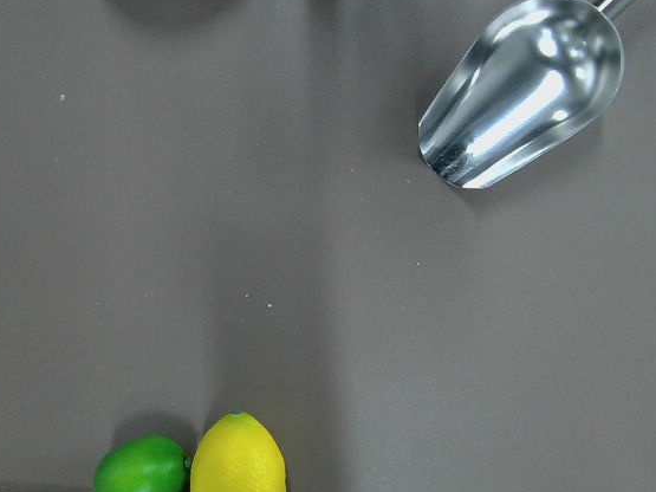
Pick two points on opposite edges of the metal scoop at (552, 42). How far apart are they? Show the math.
Actual size ~ 9.4 cm
Opposite edges: (524, 0), (598, 112)
Apparent size = sqrt((598 - 524)**2 + (112 - 0)**2) = 134 px
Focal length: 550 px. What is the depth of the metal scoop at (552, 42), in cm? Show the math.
Depth = focal length * actual size / apparent size = 550 * 9.4 / 134 = 38.6 cm
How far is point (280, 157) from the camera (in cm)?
43.5
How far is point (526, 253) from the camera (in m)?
0.41
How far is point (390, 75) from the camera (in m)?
0.43
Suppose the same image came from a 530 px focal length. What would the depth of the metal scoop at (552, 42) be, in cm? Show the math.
Depth = focal length * actual size / apparent size = 530 * 9.4 / 134 = 37.2 cm
